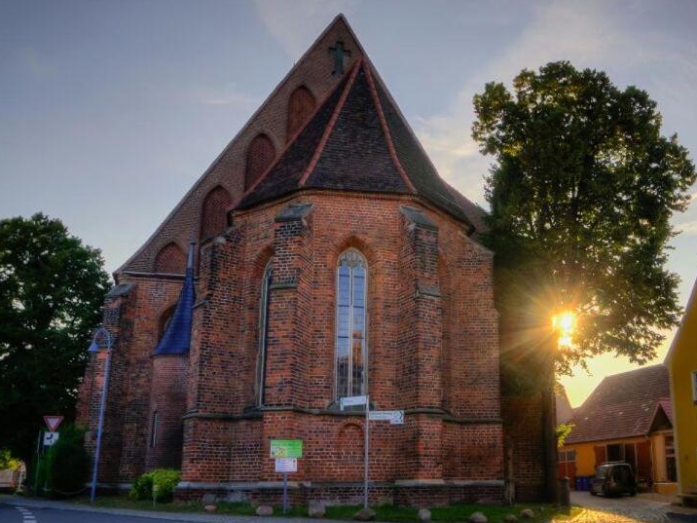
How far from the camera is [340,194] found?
65.3 feet

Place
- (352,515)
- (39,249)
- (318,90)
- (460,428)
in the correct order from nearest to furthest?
(352,515)
(460,428)
(318,90)
(39,249)

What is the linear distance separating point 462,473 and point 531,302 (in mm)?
6524

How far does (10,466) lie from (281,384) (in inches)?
2191

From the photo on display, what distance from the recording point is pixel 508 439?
942 inches

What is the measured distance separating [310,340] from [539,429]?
974cm

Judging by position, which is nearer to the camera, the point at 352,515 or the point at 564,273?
the point at 352,515

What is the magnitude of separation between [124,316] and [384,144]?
37.9 feet

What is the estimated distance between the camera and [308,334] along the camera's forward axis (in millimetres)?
18562

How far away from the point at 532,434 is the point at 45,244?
25149 millimetres

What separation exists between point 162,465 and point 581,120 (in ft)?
53.8

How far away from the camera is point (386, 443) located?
18.3 meters

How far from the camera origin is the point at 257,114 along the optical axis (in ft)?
93.6

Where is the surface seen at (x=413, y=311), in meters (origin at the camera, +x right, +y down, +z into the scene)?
(1.55, 1.18, 18.42)

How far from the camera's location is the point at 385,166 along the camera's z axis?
2070cm

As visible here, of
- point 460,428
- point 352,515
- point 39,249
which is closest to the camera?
point 352,515

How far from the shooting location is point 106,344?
87.0 feet

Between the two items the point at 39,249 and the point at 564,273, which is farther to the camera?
the point at 39,249

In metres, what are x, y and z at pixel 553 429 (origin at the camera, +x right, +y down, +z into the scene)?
(6.25, 5.13, 23.24)

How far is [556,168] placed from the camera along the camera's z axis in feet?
75.0

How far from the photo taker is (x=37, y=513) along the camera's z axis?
18.5 meters

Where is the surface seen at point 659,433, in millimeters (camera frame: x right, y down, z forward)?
(14278, 7913, 34649)

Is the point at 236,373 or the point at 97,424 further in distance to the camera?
the point at 97,424
